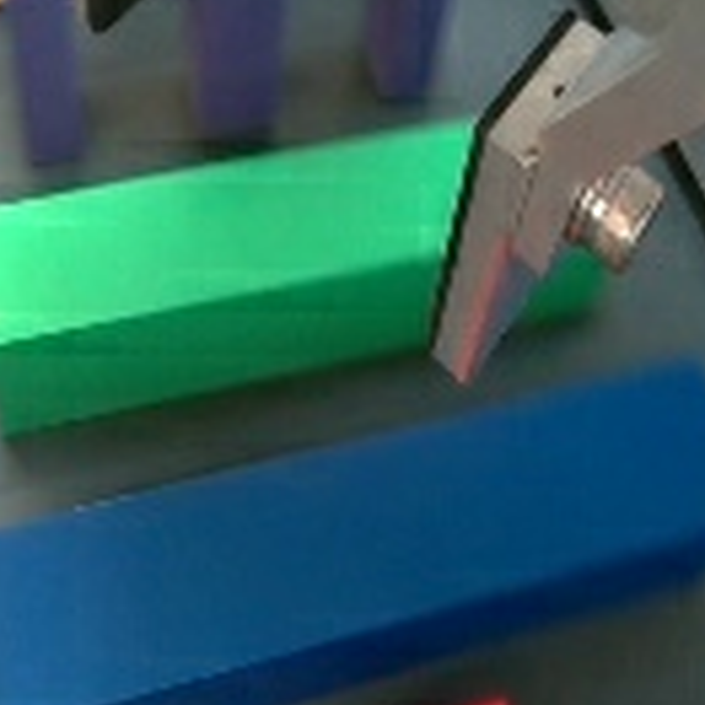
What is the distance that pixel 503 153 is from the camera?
0.113 m

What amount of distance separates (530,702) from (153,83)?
208 millimetres

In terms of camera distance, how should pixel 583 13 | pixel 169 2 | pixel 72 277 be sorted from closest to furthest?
pixel 72 277, pixel 169 2, pixel 583 13

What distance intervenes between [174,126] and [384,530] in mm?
153

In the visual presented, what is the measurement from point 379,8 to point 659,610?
0.595 ft

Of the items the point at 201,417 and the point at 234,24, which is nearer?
the point at 201,417

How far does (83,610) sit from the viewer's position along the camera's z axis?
0.189 m

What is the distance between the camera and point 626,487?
22.9cm

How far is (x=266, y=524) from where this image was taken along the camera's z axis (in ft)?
0.678

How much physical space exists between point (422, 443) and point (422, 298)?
0.169ft

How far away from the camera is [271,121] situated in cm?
31.3

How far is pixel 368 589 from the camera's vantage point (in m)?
0.205

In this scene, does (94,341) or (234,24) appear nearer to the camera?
(94,341)

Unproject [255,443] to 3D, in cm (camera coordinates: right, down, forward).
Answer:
(-3.0, 2.1, 25.7)

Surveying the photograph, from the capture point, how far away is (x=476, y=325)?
131mm

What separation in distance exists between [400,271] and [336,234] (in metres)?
0.021

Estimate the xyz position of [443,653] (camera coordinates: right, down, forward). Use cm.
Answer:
(2.4, 6.1, 23.4)

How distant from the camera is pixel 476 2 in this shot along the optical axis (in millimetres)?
361

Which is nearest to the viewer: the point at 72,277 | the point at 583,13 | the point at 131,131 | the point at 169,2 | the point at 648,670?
the point at 72,277

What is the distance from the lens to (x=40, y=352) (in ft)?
0.729

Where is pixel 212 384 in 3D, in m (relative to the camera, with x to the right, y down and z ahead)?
(-0.044, 0.007, 0.259)

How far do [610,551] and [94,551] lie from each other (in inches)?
5.02

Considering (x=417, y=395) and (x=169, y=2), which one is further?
(x=169, y=2)
